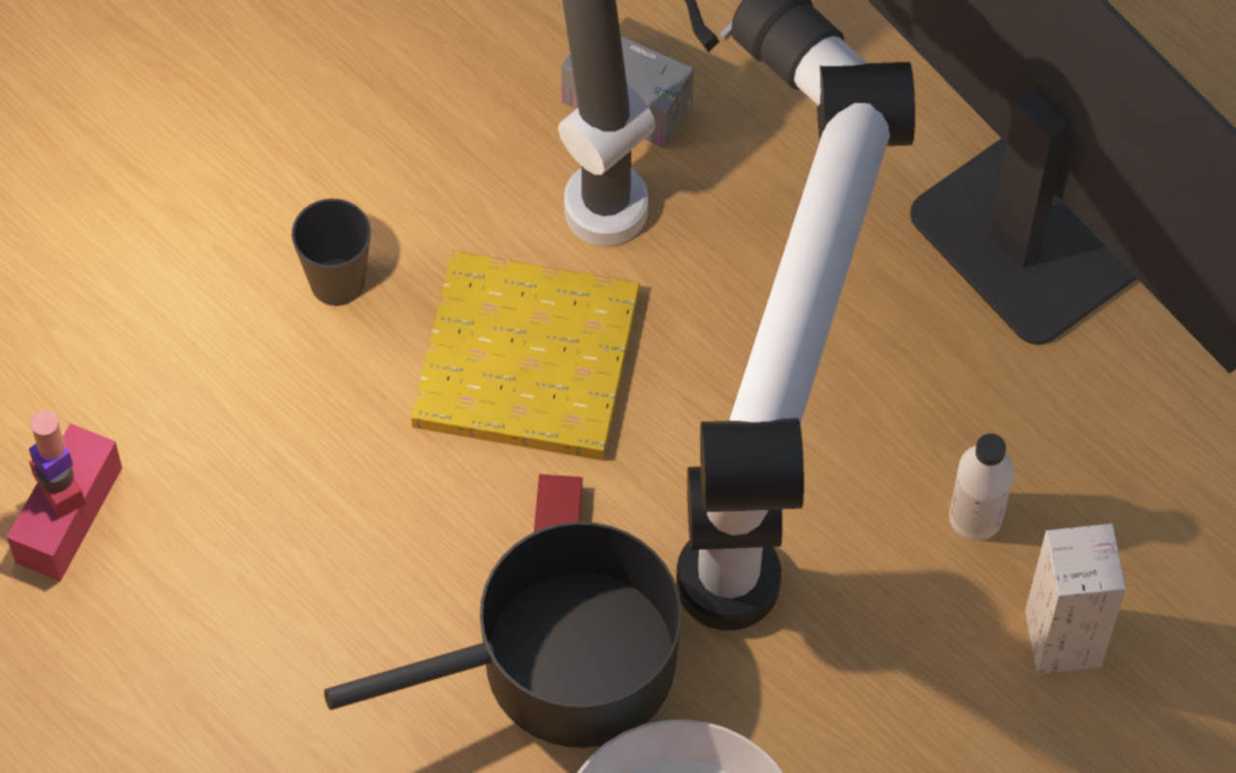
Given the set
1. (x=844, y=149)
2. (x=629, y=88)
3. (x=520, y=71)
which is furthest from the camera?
(x=520, y=71)

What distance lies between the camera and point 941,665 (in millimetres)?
3773

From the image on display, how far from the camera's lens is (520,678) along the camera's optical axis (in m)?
3.758

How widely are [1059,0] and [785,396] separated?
0.528 meters

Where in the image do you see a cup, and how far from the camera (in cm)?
(333, 249), 396.3 cm

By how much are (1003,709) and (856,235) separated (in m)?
0.551

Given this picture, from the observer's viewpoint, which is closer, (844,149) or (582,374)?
(844,149)

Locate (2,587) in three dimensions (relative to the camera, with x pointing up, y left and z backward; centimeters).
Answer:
(-20.6, 63.1, -380.4)

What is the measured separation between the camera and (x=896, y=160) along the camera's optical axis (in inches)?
159.18

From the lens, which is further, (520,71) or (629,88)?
(520,71)

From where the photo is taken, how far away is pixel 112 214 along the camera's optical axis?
13.141 feet

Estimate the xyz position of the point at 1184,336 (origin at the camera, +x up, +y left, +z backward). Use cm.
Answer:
(5.3, -60.2, -394.7)

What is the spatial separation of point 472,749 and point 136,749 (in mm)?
337

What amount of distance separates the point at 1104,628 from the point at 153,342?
3.436 ft

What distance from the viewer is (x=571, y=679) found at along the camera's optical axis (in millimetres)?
3758

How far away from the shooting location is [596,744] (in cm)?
372.4

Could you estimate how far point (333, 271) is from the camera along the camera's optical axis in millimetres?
3864

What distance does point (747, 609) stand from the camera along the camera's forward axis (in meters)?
3.761

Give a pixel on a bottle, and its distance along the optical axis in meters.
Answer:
(981, 489), 3.733 meters
